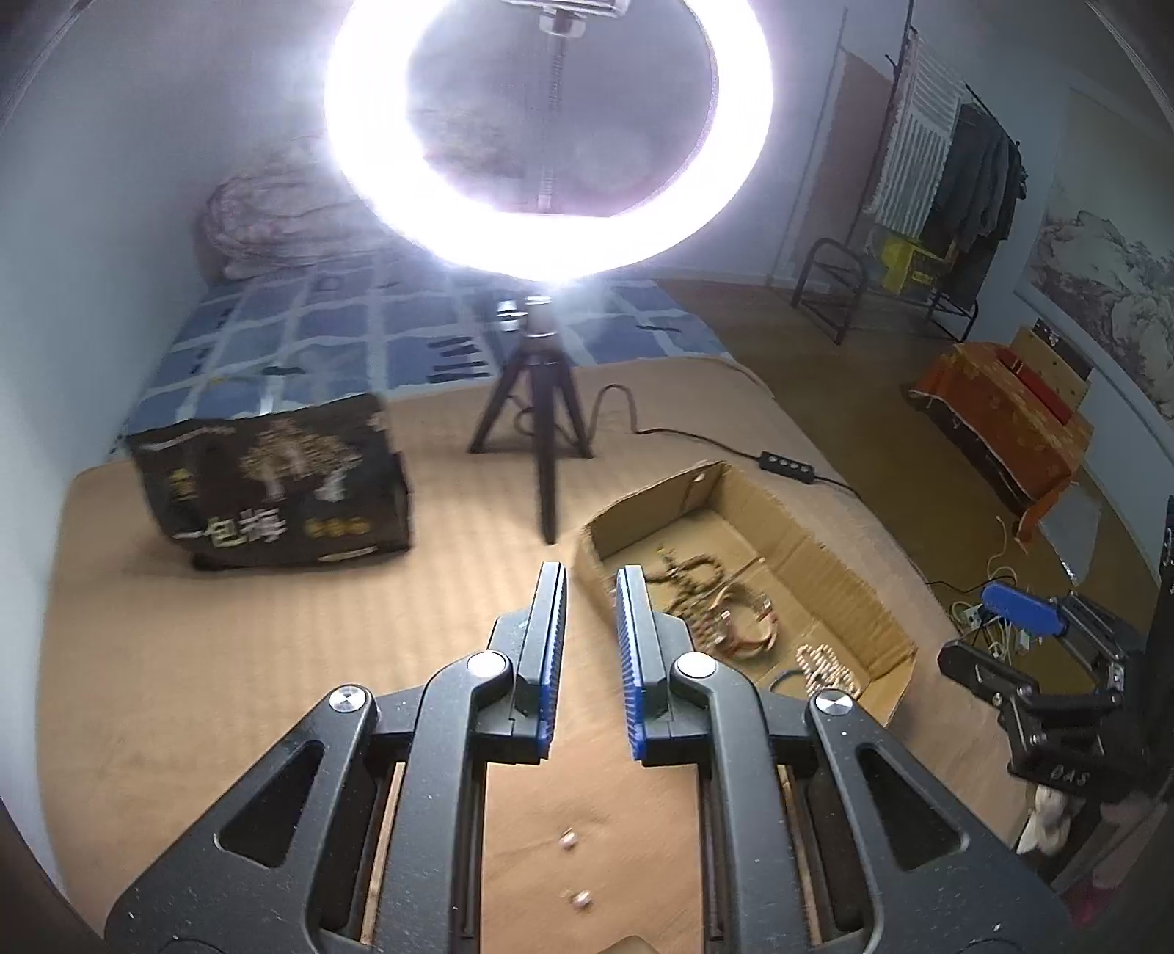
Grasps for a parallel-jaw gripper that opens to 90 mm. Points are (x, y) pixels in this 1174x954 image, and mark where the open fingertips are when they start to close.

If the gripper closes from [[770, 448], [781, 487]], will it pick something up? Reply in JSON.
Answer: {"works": true}

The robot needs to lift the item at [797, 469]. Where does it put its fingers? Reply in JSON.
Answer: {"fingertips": [[784, 453], [792, 492]]}

